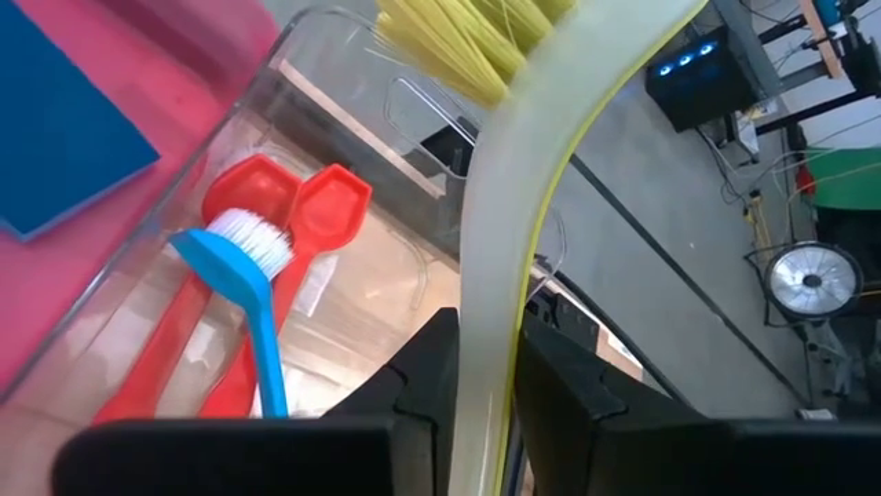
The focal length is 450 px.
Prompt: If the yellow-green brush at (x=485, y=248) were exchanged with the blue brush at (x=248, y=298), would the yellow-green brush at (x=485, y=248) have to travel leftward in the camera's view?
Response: yes

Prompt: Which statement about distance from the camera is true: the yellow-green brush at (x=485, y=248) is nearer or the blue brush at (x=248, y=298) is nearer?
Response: the yellow-green brush is nearer

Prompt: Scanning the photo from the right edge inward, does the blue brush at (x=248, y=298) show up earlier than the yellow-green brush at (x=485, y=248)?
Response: no

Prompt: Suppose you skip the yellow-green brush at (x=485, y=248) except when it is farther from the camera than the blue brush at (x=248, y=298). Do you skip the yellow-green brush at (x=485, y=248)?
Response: yes

